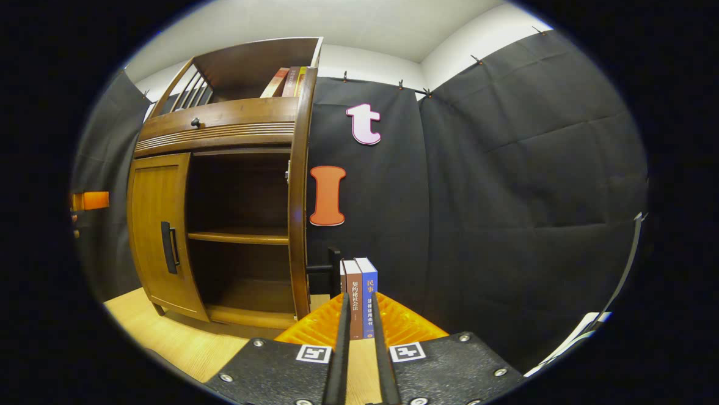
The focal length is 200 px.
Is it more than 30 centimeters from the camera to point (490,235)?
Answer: yes
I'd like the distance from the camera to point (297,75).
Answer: 56.0 centimeters
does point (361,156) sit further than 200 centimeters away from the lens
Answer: no
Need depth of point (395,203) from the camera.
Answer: 100.1 centimeters
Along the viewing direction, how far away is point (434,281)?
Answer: 93.9 centimeters
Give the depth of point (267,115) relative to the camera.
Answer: 38.4 centimeters
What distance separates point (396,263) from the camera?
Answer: 98.2 centimeters
